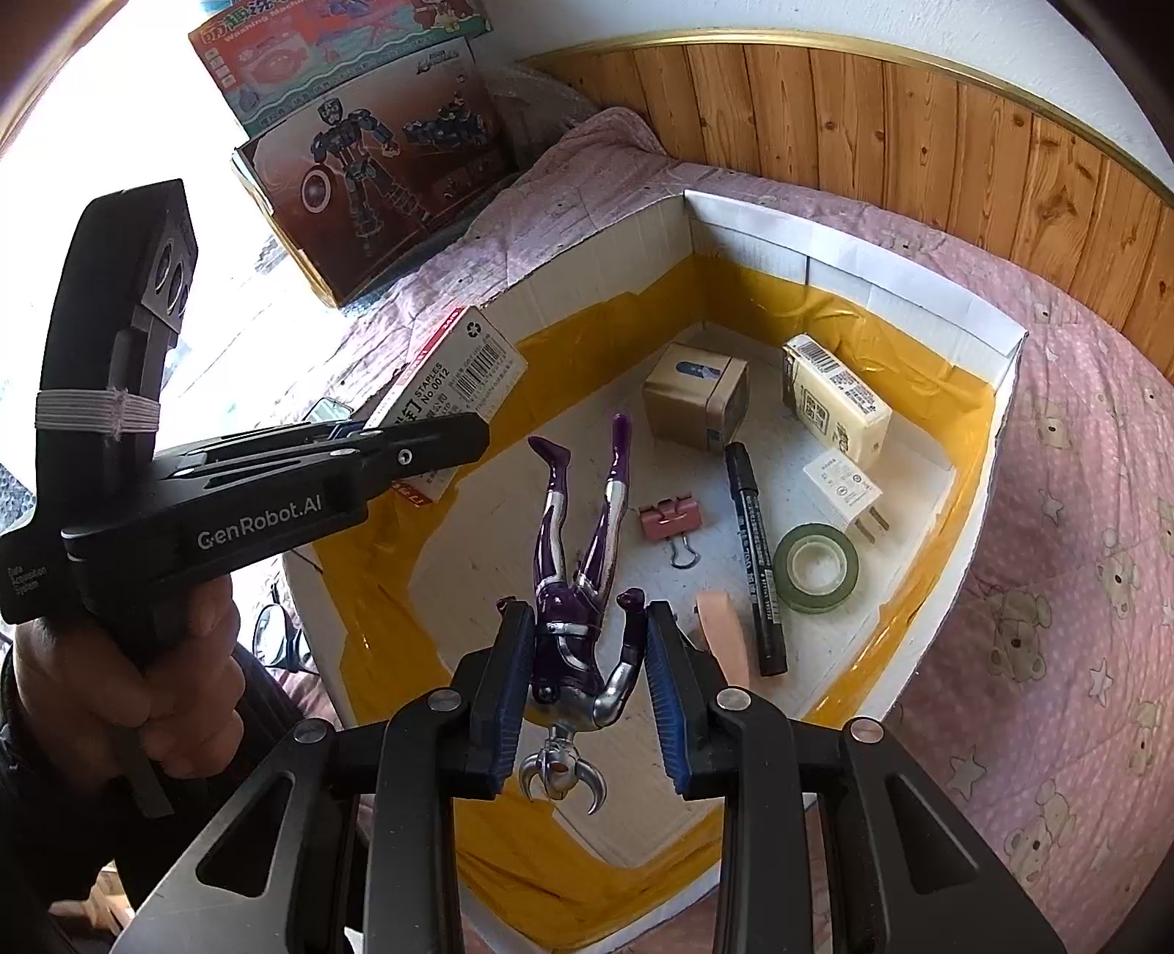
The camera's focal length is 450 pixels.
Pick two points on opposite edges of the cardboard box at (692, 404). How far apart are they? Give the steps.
True size ≈ 5.8 cm
Edges: (684, 444), (705, 351)
Size in pixels = √((705 - 684)² + (444 - 351)²) = 95 px
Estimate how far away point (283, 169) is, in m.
0.388
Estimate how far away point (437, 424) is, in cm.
14.9
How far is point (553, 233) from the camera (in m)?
0.491
